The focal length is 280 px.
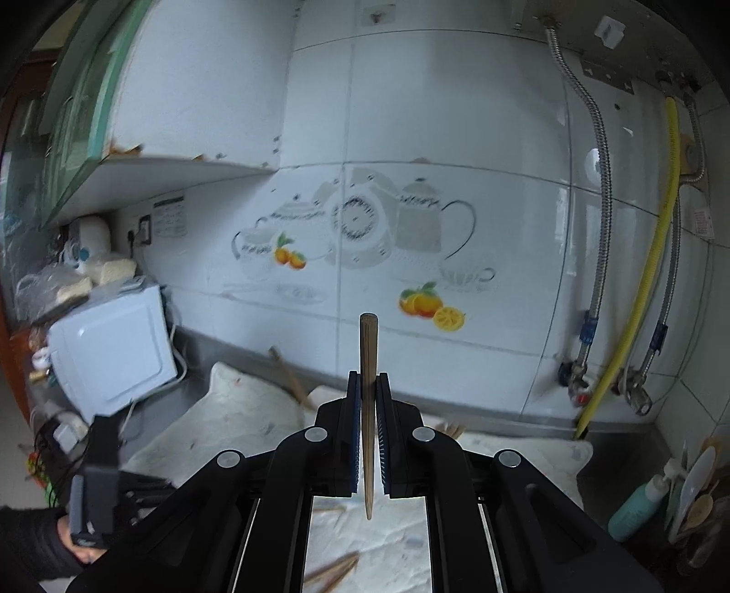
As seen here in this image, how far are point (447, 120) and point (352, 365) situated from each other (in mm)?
416

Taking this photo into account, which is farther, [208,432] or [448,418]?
[208,432]

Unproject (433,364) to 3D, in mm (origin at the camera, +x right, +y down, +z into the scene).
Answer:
(108, 85, 423)

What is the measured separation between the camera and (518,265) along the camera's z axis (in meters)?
0.337

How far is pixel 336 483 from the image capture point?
0.064 metres

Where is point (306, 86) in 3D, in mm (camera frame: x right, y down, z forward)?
(-97, -377, 355)

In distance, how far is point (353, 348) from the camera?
1.527 ft

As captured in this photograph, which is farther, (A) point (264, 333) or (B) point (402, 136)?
(A) point (264, 333)

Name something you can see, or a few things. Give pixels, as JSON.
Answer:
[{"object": "chopstick", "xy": [367, 365]}, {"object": "yellow hose", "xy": [639, 301]}, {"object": "white microwave", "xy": [110, 347]}]

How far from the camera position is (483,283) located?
1.186ft

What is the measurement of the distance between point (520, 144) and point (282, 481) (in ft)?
1.366

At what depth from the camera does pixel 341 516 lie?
1.067 ft

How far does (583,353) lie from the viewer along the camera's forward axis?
0.299 metres

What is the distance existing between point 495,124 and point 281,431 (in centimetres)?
62.2

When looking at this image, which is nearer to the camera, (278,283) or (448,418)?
(448,418)

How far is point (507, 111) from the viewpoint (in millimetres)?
275

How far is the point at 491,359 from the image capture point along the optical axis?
0.386 metres

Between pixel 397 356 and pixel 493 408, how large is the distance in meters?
0.186
